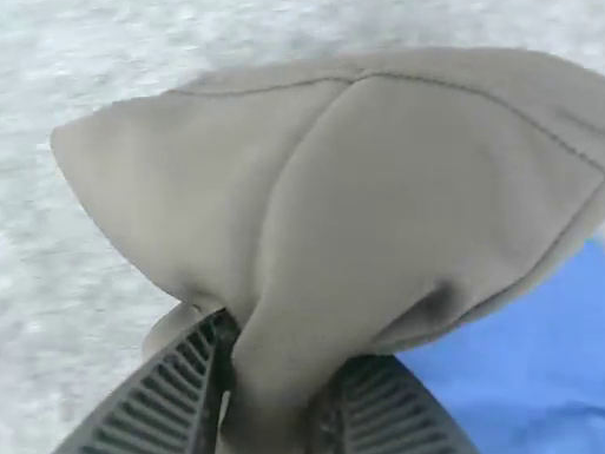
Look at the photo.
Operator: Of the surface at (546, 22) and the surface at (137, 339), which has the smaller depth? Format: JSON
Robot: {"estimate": "surface at (137, 339)"}
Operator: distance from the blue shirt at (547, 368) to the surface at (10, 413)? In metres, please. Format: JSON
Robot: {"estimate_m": 0.262}
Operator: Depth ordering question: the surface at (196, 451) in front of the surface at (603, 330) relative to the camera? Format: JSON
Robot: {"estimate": true}
